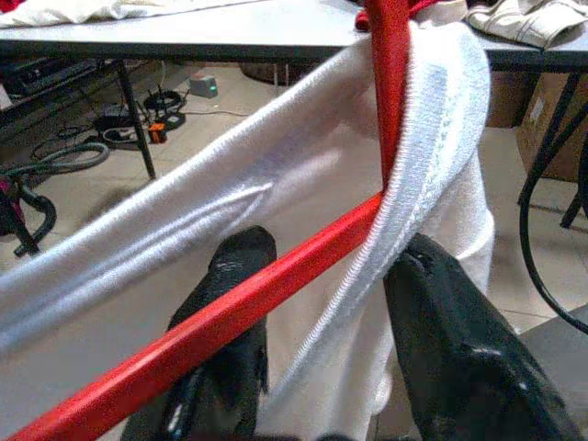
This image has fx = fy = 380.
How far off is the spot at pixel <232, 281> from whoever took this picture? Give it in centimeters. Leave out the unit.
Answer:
6.8
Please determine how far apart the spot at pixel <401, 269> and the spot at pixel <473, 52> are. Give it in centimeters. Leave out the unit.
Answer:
5.0
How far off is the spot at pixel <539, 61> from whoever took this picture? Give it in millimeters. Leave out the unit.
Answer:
454
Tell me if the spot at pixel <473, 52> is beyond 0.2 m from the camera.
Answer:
nope
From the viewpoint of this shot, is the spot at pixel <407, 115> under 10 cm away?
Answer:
yep
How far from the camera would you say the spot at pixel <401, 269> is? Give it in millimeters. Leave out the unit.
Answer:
76
